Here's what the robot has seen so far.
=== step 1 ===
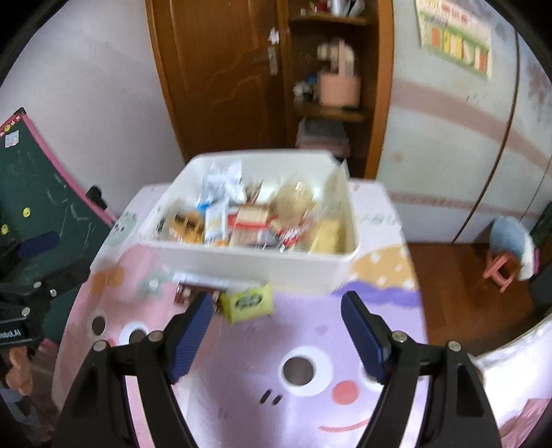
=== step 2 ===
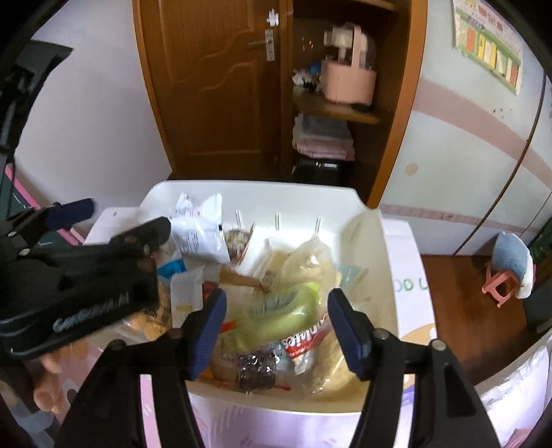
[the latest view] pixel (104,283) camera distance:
0.06 m.
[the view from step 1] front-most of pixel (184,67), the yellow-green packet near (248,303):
The yellow-green packet near (248,303).
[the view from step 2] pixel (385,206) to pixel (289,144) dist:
0.75 m.
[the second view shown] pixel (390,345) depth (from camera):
0.07 m.
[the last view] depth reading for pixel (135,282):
0.08 m.
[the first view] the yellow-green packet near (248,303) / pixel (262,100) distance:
1.34 m.
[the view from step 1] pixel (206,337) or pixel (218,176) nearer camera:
Pixel (206,337).
